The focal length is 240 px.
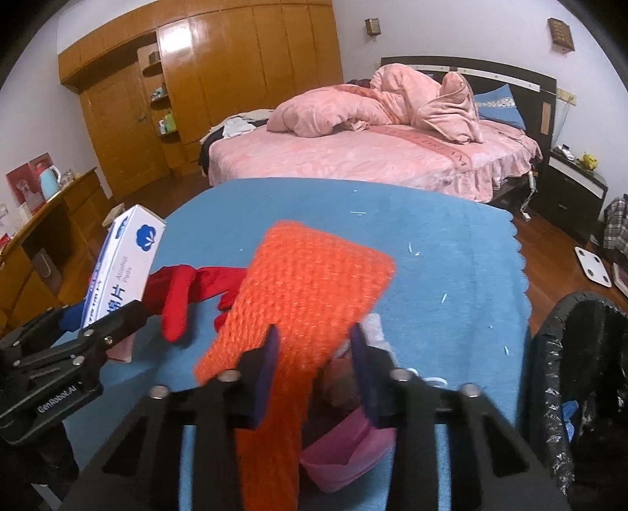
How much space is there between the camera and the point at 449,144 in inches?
29.16

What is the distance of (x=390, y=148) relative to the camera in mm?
704

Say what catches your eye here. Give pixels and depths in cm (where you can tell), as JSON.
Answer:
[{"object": "red glove", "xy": [185, 291]}, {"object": "black bag", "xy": [589, 377]}, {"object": "pink bed", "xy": [373, 153], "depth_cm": 66.9}, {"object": "wooden wardrobe", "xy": [220, 79], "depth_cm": 203.8}, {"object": "orange knitted cloth", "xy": [310, 283], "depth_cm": 12.8}]

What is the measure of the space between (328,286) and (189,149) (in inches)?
122.20

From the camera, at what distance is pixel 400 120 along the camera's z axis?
970mm

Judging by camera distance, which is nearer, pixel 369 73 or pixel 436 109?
pixel 436 109

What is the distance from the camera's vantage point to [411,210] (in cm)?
31.0

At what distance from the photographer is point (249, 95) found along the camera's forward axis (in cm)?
234.7

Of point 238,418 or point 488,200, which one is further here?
point 488,200

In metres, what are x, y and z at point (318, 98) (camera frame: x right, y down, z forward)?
(0.020, -0.704, 0.817)

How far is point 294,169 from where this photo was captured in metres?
0.607

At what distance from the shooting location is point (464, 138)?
747mm

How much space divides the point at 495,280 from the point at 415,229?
0.384 ft

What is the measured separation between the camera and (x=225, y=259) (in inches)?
11.16

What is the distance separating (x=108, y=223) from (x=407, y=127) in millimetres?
2033

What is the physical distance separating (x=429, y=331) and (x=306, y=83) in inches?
138.23

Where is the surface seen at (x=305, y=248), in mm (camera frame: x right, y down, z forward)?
(-5, -12, 141)

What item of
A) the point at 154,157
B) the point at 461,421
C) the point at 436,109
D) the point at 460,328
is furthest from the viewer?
the point at 154,157
